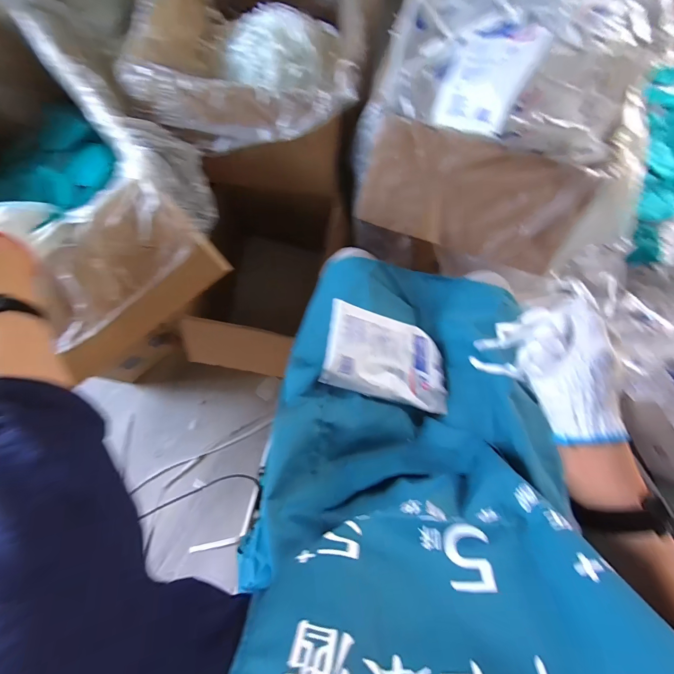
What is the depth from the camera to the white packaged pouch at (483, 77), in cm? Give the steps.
Edge pixels: (517, 22), (459, 131)
Real span across the view: about 19.1 cm
Apparent span = sqrt((517 - 459)^2 + (131 - 22)^2) = 123 px
Focal length: about 340 px
Distance from the camera = focal length * real span / apparent span = 340 * 19.1 / 123 = 52.8 cm
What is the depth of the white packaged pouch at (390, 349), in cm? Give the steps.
Edge pixels: (326, 341), (444, 374)
Real span across the view: about 18.0 cm
Apparent span = sqrt((444 - 326)^2 + (374 - 341)^2) = 123 px
Distance from the camera = focal length * real span / apparent span = 340 * 18.0 / 123 = 49.8 cm
